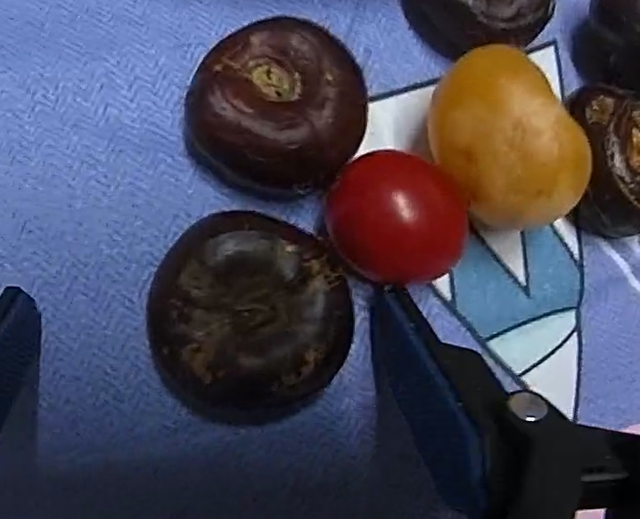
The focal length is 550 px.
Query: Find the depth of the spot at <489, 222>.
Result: 11.3 centimetres or so.
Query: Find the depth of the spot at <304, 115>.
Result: 11.3 centimetres or so.
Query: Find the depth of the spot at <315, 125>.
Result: 11.3 centimetres or so.
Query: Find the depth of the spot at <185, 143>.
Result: 12.5 centimetres or so.
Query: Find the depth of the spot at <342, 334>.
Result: 10.8 centimetres or so.
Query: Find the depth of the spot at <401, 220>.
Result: 10.7 centimetres or so.
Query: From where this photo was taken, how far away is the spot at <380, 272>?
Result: About 11.1 centimetres.
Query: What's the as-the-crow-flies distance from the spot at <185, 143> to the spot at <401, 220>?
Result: Around 5.5 centimetres, point to point.
